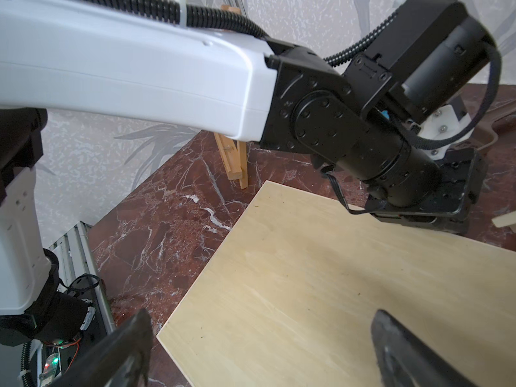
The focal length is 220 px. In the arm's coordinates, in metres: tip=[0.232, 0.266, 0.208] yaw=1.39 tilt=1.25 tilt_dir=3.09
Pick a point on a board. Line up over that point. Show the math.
Board: at (269, 321)
Where the gripper would land: (326, 377)
Error right in the picture ≈ -0.060 m
Error up in the picture ≈ 0.053 m
Picture right, in the arm's axes = (cos(yaw), sin(yaw)) = (cos(1.39), sin(1.39)) = (0.180, 0.984)
Picture up, in the arm's axes = (-sin(yaw), cos(yaw)) = (-0.984, 0.180)
Move = error right × picture right + error up × picture up = -0.060 × (0.180, 0.984) + 0.053 × (-0.984, 0.180) = (-0.063, -0.049) m
Target = tip + move = (0.232, 0.266) + (-0.063, -0.049) = (0.169, 0.217) m
Length of the move = √((-0.063)² + (-0.049)²) = 0.080 m
Lined up already (within 0.02 m)? 0.080 ≥ 0.02, so no
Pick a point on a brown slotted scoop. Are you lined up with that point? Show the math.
Brown slotted scoop: at (484, 137)
Where the gripper would land: (326, 377)
Error right in the picture ≈ 0.273 m
Error up in the picture ≈ 0.245 m
Picture right, in the arm's axes = (cos(yaw), sin(yaw)) = (cos(1.39), sin(1.39)) = (0.180, 0.984)
Picture up, in the arm's axes = (-sin(yaw), cos(yaw)) = (-0.984, 0.180)
Move = error right × picture right + error up × picture up = 0.273 × (0.180, 0.984) + 0.245 × (-0.984, 0.180) = (-0.192, 0.313) m
Target = tip + move = (0.232, 0.266) + (-0.192, 0.313) = (0.040, 0.579) m
Length of the move = √((-0.192)² + 0.313²) = 0.367 m
Lined up (within 0.02 m)? 0.367 ≥ 0.02, so no
